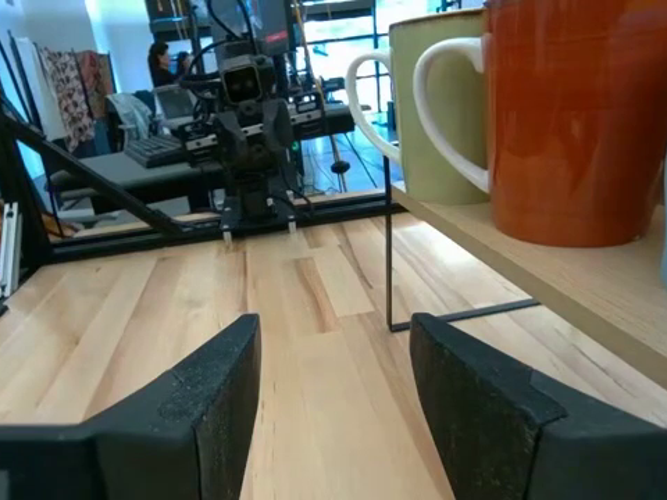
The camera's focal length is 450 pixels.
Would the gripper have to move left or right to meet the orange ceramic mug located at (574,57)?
right
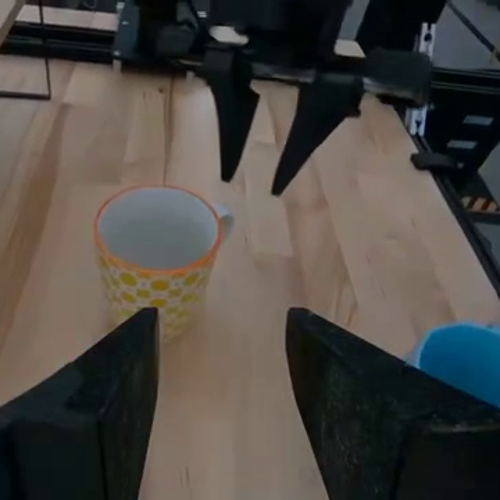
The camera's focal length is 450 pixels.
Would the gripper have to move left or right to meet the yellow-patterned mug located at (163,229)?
left
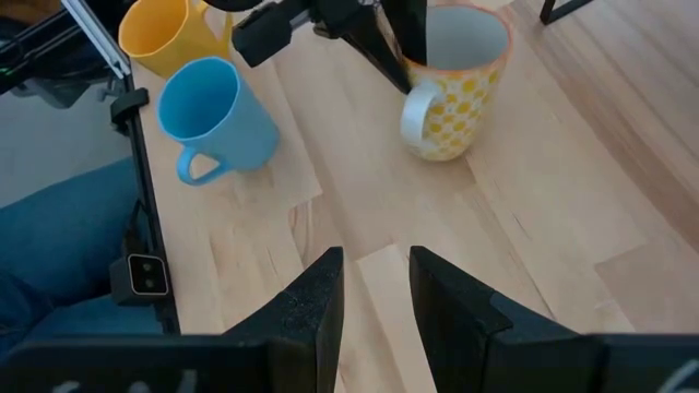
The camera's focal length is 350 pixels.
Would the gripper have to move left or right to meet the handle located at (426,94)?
right
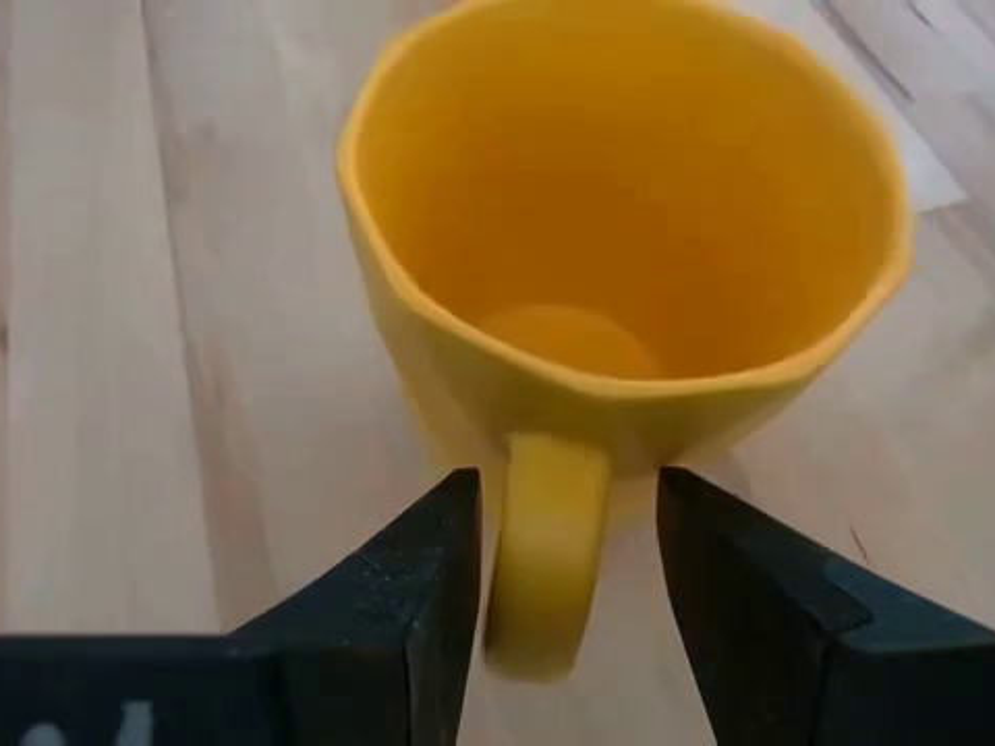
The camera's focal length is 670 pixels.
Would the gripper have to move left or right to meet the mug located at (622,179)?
right
